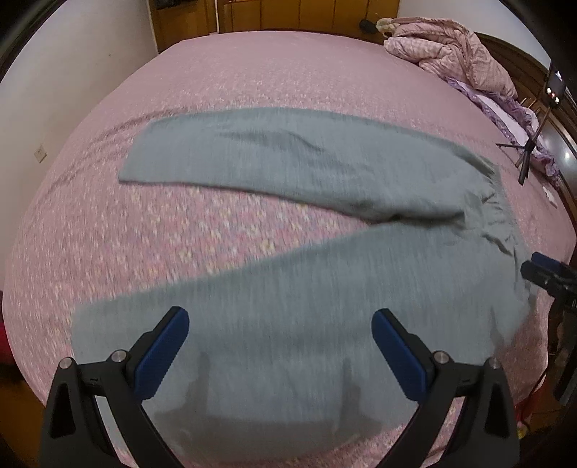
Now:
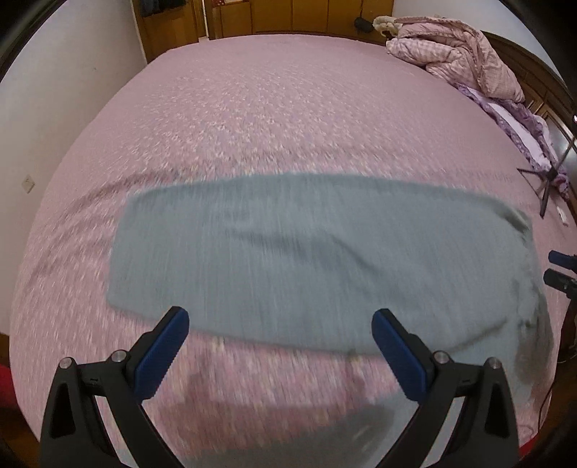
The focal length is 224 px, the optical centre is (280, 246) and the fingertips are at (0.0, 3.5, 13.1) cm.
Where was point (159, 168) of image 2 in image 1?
[173, 107]
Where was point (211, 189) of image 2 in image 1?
[210, 115]
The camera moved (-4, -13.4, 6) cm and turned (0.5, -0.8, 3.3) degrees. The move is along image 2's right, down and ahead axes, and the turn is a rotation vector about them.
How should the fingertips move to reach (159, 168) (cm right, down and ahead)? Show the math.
In image 1: (173, 107)
Lens distortion: too large to triangulate
Depth by eye ≈ 26.1 cm
Right of the camera ≈ -16.5 cm
Down from the camera ≈ -10.7 cm
Offset = (right, down, depth) - fingertips = (-16.5, -10.7, 26.1) - (0.0, 3.5, 13.1) = (-16.5, -14.2, 13.0) cm
Would closing now pinch that exact spot? no
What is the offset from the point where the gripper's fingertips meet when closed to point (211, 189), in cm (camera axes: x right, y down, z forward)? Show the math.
In image 1: (210, 115)
Lens distortion: too large to triangulate
Depth by eye ≈ 23.6 cm
Right of the camera ≈ -7.8 cm
Down from the camera ≈ -6.4 cm
Offset = (right, down, depth) - fingertips = (-7.8, -6.4, 23.6) - (0.0, 3.5, 13.1) = (-7.8, -9.9, 10.5) cm
Would closing now pinch that exact spot? no
